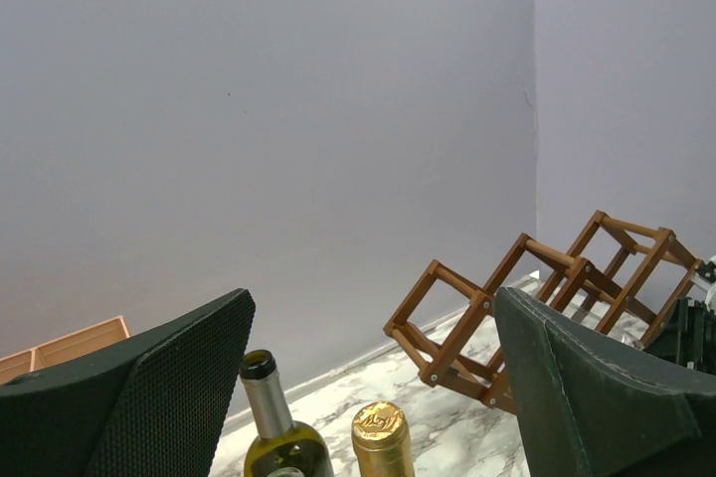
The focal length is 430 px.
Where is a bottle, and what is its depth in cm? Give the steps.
Pixel: (379, 422)
Endpoints: (353, 443), (410, 437)
Size in the image = sqrt((410 - 353)**2 + (443 - 437)**2) = 57 px
Actual size ~ 2.9 cm
Distance from the camera = focal length * actual size / size in the image = 430 * 2.9 / 57 = 21.9 cm
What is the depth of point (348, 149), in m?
0.700
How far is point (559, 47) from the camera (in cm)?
83.6
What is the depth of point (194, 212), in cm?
59.6
